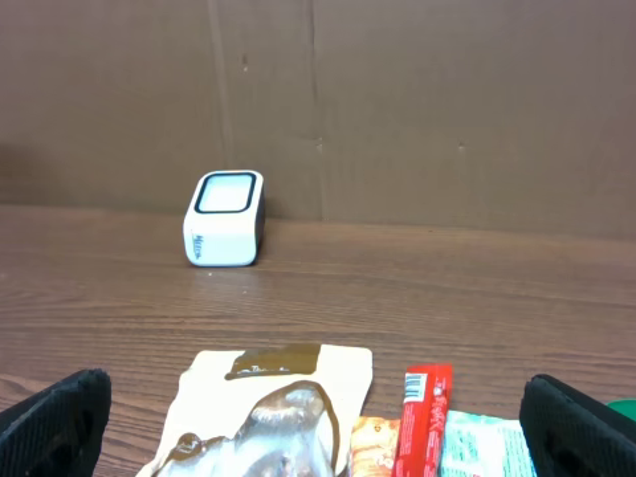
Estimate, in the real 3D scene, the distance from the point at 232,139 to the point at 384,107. roughly 0.231 m
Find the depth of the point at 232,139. 0.642 m or so.
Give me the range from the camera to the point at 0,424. Depth: 0.067 m.
